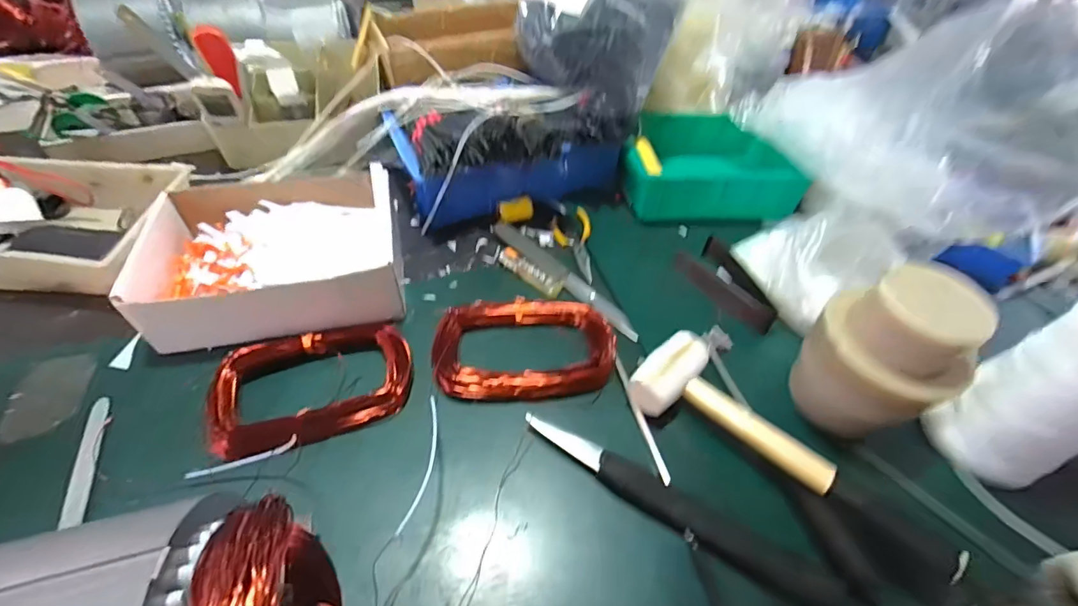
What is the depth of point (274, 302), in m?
0.48
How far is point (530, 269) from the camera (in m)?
0.55
